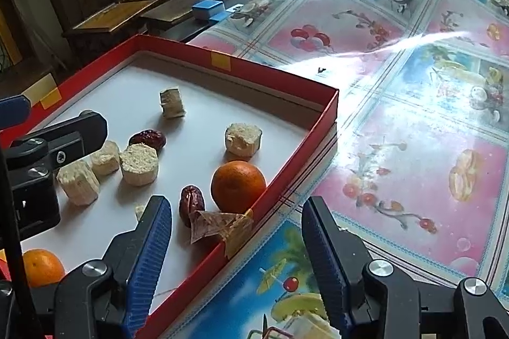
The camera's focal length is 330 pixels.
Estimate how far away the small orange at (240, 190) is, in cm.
20.2
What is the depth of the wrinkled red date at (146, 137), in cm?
27.0
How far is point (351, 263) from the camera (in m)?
0.078
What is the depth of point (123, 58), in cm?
38.6
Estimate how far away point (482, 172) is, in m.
0.196
